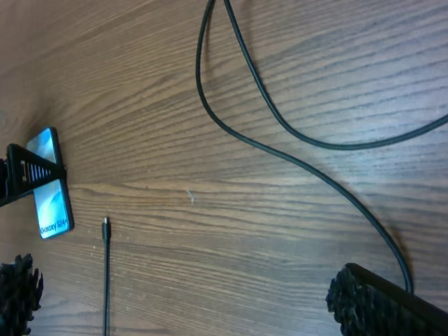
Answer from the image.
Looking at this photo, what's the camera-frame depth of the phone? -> 17.3 inches
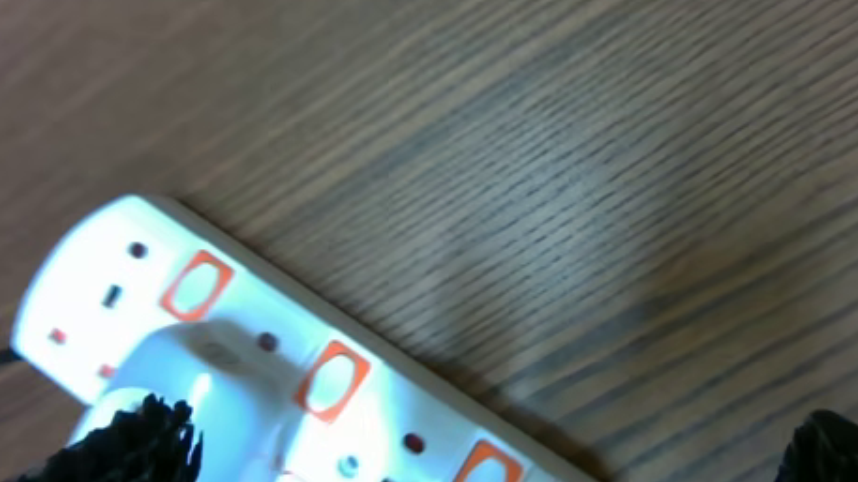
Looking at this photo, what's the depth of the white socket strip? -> 6.9 inches
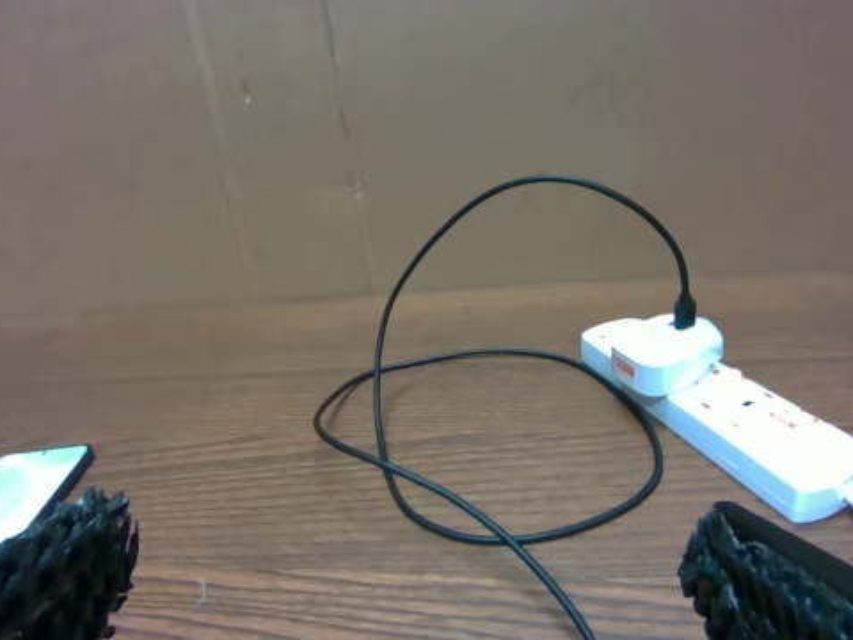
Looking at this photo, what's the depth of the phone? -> 16.1 inches
